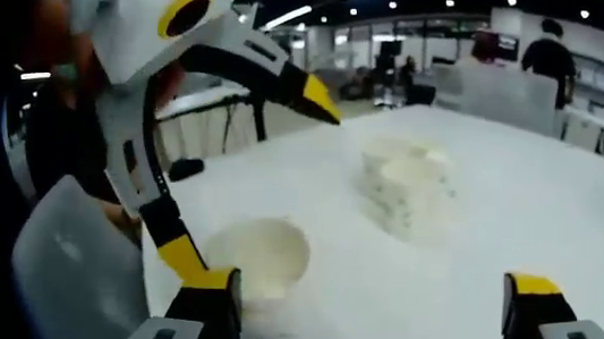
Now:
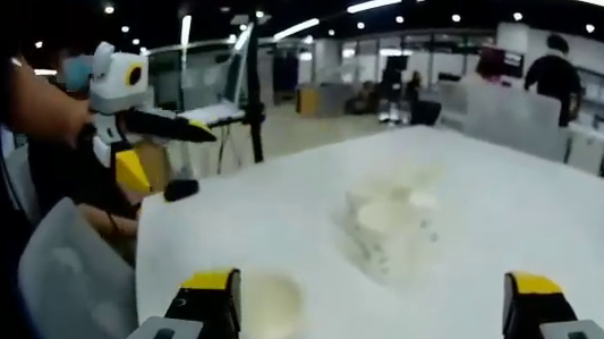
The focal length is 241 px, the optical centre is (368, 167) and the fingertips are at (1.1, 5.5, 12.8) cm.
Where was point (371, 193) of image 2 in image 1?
[388, 154]
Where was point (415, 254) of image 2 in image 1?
[433, 209]
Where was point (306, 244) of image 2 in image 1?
[323, 207]
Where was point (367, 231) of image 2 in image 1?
[390, 188]
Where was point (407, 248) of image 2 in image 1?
[427, 203]
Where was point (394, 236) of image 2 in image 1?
[417, 191]
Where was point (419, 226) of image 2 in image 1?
[439, 181]
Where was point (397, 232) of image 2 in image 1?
[418, 188]
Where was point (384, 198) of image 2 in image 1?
[404, 156]
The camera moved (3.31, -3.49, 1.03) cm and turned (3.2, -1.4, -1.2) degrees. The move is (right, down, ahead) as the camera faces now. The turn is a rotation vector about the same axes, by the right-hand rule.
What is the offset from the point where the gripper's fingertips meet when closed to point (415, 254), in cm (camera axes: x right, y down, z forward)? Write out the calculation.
Same point in image 1: (433, 209)
Lens distortion: too large to triangulate
Depth by eye ≈ 29.0 cm
Right of the camera ≈ 6.0 cm
Down from the camera ≈ 11.1 cm
From the fingertips = (right, down, depth) − fingertips = (6.0, 11.1, 29.0) − (1.1, 5.5, 12.8) = (4.9, 5.6, 16.2) cm
Would the fingertips close on that exact spot? no
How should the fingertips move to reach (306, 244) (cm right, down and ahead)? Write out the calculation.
Same point in image 1: (323, 207)
Lens distortion: too large to triangulate
Depth by eye ≈ 34.4 cm
Right of the camera ≈ -9.4 cm
Down from the camera ≈ 11.6 cm
From the fingertips = (right, down, depth) − fingertips = (-9.4, 11.6, 34.4) − (1.1, 5.5, 12.8) = (-10.5, 6.1, 21.6) cm
Would the fingertips close on that exact spot? no
